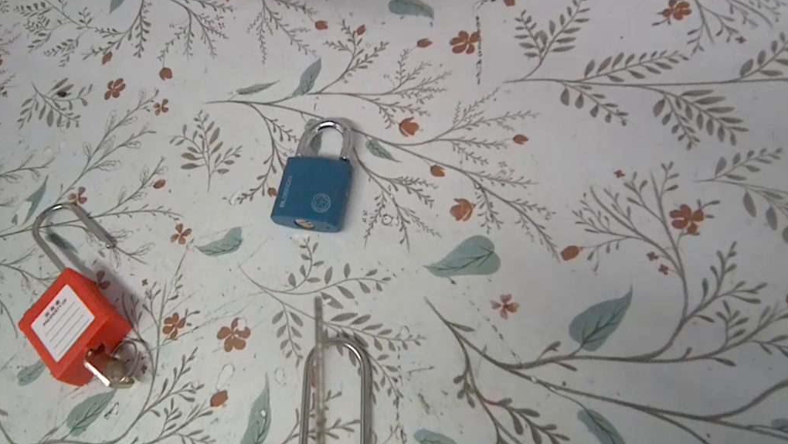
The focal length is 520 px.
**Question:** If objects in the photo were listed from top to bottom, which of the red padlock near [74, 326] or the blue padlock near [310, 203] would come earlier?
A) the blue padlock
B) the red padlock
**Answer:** A

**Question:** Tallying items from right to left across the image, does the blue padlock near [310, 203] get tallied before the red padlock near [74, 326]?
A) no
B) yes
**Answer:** B

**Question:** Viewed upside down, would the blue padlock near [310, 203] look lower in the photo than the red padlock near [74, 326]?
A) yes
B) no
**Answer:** A

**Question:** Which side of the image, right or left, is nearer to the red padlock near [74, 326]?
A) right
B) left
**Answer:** B

